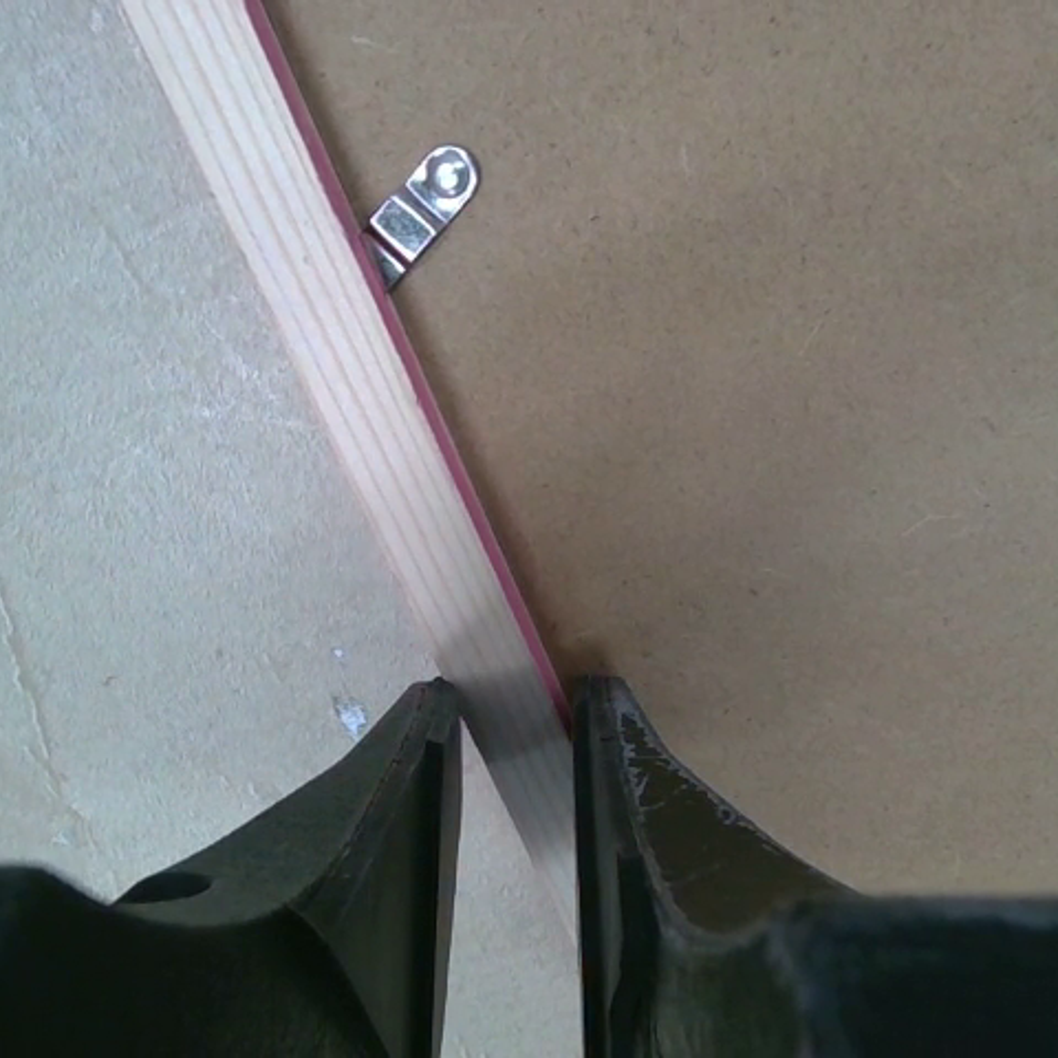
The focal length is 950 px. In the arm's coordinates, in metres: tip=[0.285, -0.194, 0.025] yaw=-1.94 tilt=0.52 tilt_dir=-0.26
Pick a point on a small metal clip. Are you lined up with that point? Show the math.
Small metal clip: pixel (413, 214)
Where the gripper would land: (525, 693)
Error right in the image: about -0.016 m
Error up in the image: about 0.071 m
Image right, in the arm's axes = (cos(yaw), sin(yaw)) = (cos(-1.94), sin(-1.94)) = (-0.361, -0.933)
Image up, in the arm's axes = (-sin(yaw), cos(yaw)) = (0.933, -0.361)
Move = error right * image right + error up * image up = -0.016 * (-0.361, -0.933) + 0.071 * (0.933, -0.361) = (0.072, -0.011) m
New position = tip + move = (0.285, -0.194) + (0.072, -0.011) = (0.357, -0.205) m
Length of the move = sqrt(0.072^2 + (-0.011)^2) = 0.073 m
Lined up (within 0.02 m)? 0.073 >= 0.02, so no
